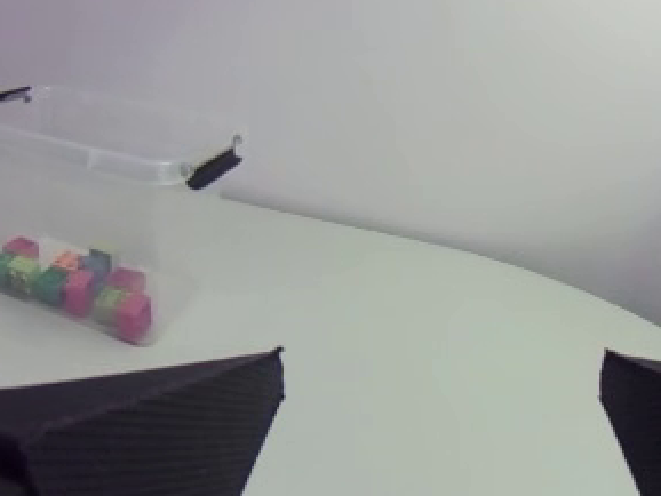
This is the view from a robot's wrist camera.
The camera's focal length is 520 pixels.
Input: Does the surface at 486,369 or the surface at 40,282 sit farther from the camera?
a) the surface at 40,282 b) the surface at 486,369
Output: b
Input: Estimate how far from the lens the surface at 465,115 is.
a) 28.7 inches b) 8.6 inches c) 15.7 inches d) 52.5 inches
Output: a
Input: Find the distance between the surface at 174,122 and the camera.
a) 19.9 inches b) 11.0 inches c) 36.2 inches d) 6.0 inches
Output: a
Input: Need the farther of the surface at 72,213 and the surface at 42,293 from the camera.
a) the surface at 72,213 b) the surface at 42,293
Output: b
Input: Tell me how far into the scene the surface at 449,460 sits, measured from the camera.
a) 15.0 inches b) 8.7 inches
Output: a
Input: Between the surface at 486,369 and the surface at 72,213, how far is it?
a) 30.2 inches b) 16.3 inches c) 4.7 inches d) 8.8 inches
Output: b
